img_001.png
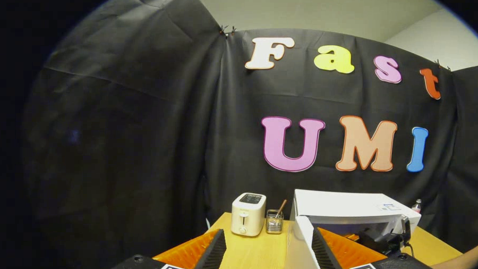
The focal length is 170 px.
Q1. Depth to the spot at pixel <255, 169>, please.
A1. 0.842 m

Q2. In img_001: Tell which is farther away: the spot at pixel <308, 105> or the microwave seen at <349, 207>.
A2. The spot at pixel <308, 105>

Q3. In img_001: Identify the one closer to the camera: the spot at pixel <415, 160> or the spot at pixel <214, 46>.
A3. The spot at pixel <415, 160>

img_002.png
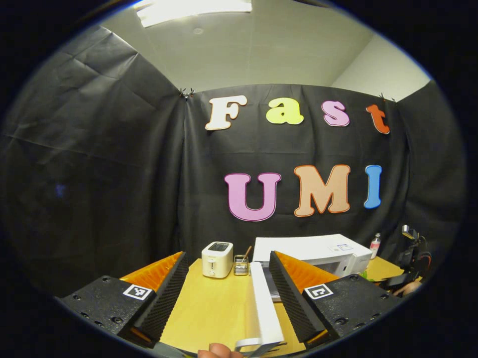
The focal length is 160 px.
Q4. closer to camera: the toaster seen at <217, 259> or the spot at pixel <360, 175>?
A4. The toaster seen at <217, 259>

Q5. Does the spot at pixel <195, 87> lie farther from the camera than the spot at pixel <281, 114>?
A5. Yes

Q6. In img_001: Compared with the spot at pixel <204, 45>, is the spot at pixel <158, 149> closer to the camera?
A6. Yes

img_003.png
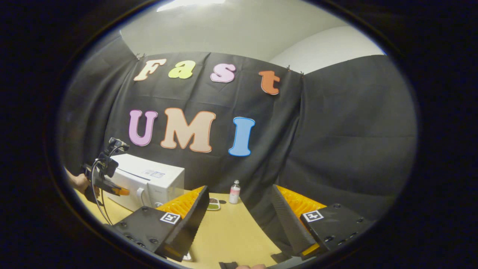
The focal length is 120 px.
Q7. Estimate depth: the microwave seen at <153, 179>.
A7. 0.348 m

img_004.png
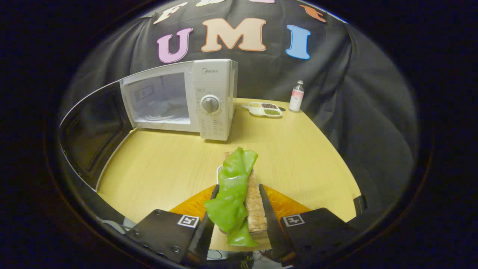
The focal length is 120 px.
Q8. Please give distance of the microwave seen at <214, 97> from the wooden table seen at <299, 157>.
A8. 0.309 m

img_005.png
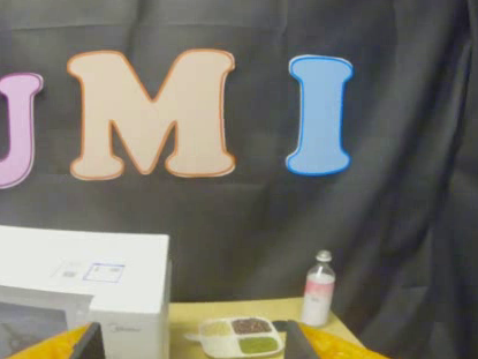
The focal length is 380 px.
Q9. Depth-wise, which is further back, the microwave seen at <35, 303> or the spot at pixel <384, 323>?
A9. The spot at pixel <384, 323>

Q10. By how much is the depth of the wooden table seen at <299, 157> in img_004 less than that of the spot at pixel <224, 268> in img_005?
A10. 0.543 m

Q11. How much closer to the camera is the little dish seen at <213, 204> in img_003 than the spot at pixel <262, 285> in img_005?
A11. 0.269 m

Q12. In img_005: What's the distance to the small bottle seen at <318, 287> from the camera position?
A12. 0.767 m

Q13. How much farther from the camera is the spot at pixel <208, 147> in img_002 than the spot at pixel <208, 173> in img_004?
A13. 0.666 m

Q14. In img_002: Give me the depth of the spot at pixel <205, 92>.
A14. 1.028 m

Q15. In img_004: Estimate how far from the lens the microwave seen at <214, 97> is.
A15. 0.268 m

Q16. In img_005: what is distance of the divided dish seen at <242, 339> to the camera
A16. 0.705 m

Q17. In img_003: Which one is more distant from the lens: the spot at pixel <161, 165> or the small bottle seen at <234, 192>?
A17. The small bottle seen at <234, 192>

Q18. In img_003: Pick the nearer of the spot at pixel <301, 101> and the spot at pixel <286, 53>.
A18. The spot at pixel <301, 101>

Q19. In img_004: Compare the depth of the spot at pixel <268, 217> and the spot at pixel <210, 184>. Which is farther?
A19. The spot at pixel <210, 184>

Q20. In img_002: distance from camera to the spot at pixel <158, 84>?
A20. 0.728 m

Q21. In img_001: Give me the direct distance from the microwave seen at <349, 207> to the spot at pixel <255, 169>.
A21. 0.530 m

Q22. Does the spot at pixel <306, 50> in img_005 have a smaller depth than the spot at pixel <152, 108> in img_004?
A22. No

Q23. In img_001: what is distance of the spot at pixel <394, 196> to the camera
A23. 0.575 m

